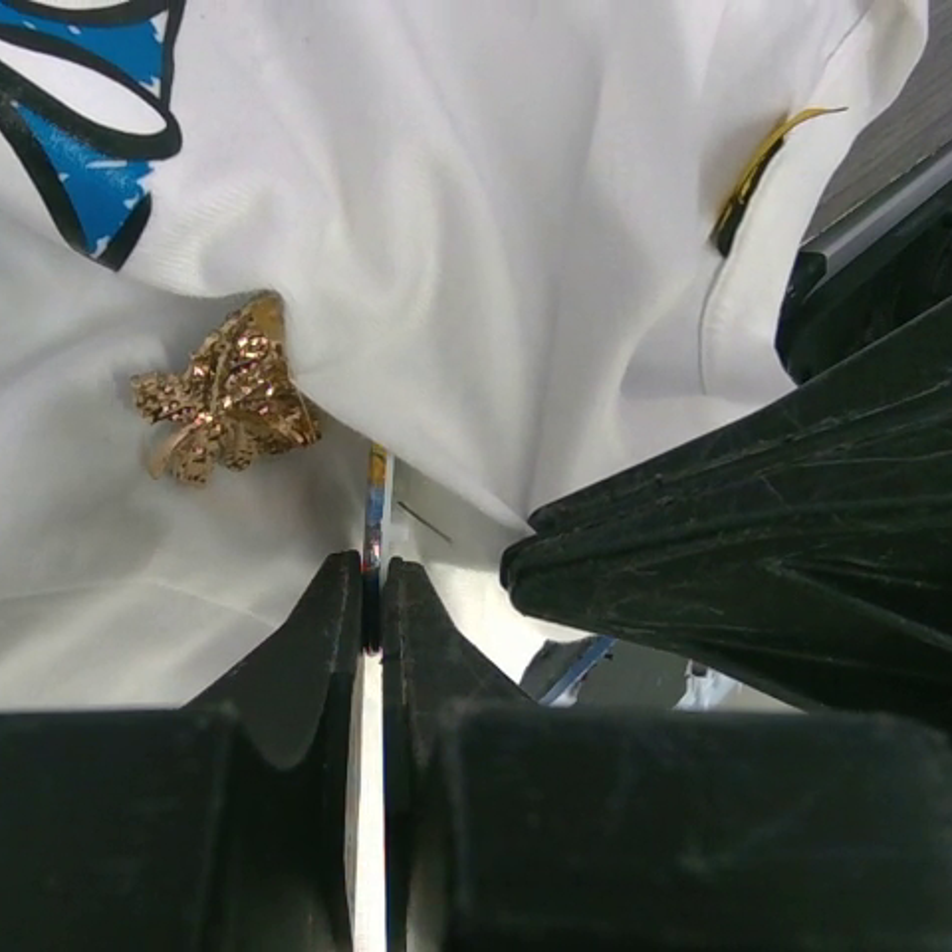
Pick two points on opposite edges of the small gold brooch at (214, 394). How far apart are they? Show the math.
Real size ≈ 2.3 cm
Edges: (150, 418), (286, 369)
Apparent size = sqrt((286 - 150)^2 + (418 - 369)^2) = 145 px
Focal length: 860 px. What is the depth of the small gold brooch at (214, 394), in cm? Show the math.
Distance from the camera = focal length * real size / apparent size = 860 * 2.3 / 145 = 13.6 cm
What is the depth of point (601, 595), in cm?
12.2
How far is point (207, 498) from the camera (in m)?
0.144
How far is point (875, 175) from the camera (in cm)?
28.1
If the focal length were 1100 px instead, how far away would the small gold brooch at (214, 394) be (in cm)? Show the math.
Distance from the camera = focal length * real size / apparent size = 1100 * 2.3 / 145 = 17.4 cm
